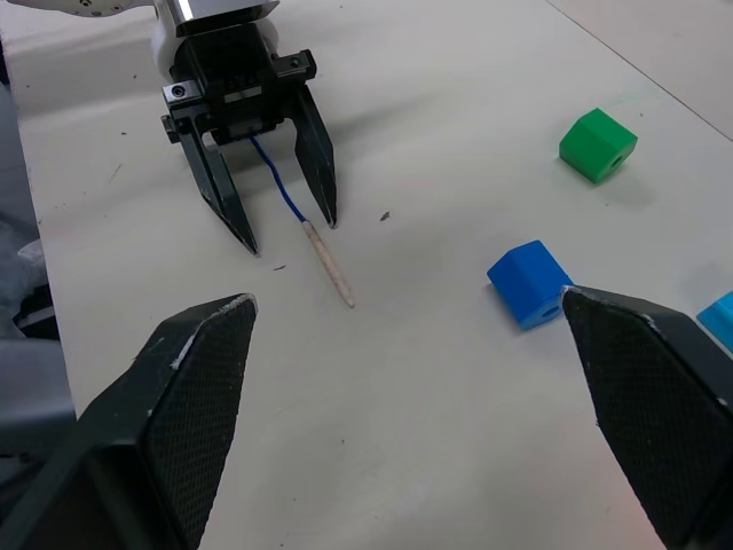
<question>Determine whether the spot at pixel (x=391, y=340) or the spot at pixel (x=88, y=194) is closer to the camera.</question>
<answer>the spot at pixel (x=391, y=340)</answer>
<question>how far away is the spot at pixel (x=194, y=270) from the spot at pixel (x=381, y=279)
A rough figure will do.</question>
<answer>9 cm</answer>
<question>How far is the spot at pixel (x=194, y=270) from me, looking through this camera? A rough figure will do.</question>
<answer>22 cm</answer>
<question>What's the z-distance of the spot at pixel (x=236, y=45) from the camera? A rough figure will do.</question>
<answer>21 cm</answer>
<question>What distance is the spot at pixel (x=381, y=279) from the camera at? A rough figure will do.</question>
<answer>22 cm</answer>
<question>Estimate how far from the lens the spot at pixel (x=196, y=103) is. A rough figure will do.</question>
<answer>21 cm</answer>
